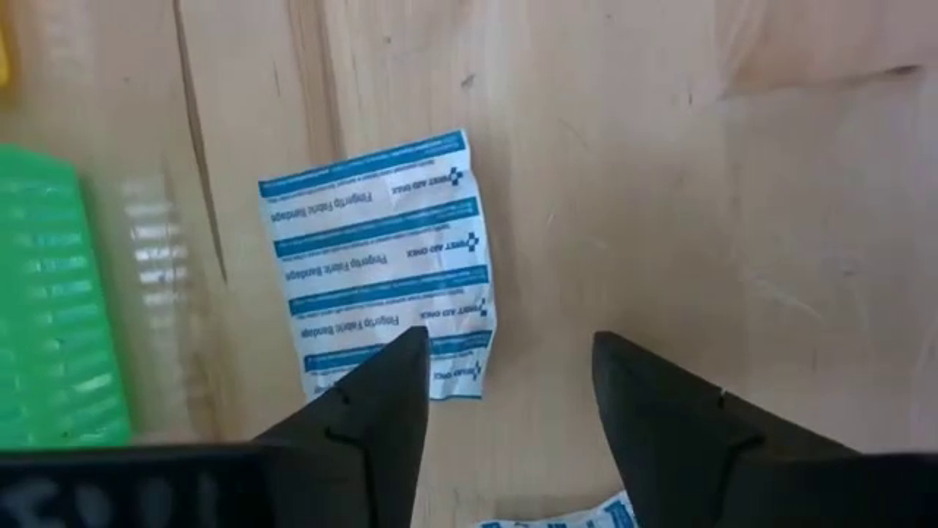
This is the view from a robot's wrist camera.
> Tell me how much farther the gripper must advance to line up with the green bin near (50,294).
0.6 in
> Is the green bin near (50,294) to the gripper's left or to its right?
left
